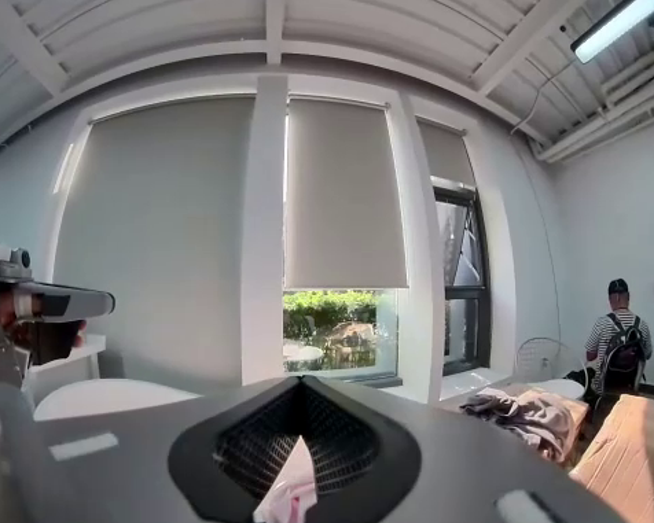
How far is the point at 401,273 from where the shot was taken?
4.254 ft

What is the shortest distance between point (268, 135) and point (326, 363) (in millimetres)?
1488

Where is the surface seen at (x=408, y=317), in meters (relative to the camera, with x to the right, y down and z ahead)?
(0.539, 0.361, 1.290)

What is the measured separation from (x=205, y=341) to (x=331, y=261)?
856mm

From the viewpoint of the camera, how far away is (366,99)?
142.2 cm

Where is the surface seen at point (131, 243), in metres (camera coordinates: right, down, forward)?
(-1.188, -0.133, 0.949)

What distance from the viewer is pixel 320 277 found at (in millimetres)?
1176

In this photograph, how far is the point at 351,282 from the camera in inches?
47.70

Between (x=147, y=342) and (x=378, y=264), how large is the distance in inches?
58.11

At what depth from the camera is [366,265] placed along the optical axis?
124.9 cm

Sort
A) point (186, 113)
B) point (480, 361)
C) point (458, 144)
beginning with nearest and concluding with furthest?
point (186, 113) → point (480, 361) → point (458, 144)

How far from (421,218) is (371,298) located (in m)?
0.619

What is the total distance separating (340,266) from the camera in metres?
1.212

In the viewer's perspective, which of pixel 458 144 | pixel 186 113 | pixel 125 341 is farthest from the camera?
pixel 458 144

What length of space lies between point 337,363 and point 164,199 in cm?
155.8

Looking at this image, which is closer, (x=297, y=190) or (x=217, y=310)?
(x=217, y=310)

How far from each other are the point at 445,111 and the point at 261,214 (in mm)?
1782

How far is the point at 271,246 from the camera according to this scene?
99.4 cm

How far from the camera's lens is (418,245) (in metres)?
1.227

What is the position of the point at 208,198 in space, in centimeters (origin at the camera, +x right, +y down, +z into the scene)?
(-70.4, -39.2, 110.4)

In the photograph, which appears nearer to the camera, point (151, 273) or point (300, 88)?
point (151, 273)

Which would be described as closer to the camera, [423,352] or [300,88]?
[423,352]

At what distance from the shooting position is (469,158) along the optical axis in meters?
1.672
